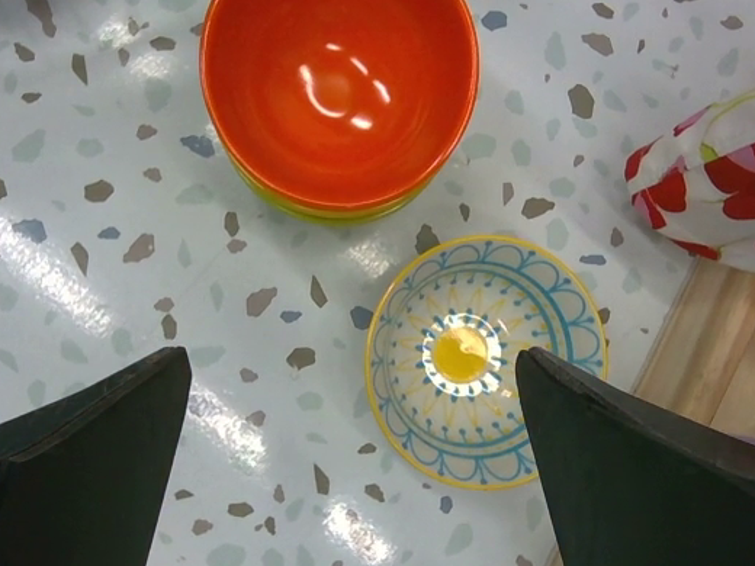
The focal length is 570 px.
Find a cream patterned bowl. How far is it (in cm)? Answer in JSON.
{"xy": [481, 299], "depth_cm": 32.1}
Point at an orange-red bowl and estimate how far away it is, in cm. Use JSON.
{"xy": [339, 60], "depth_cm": 25.2}
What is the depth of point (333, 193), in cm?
24.0
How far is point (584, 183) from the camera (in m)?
0.339
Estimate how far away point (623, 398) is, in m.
0.103
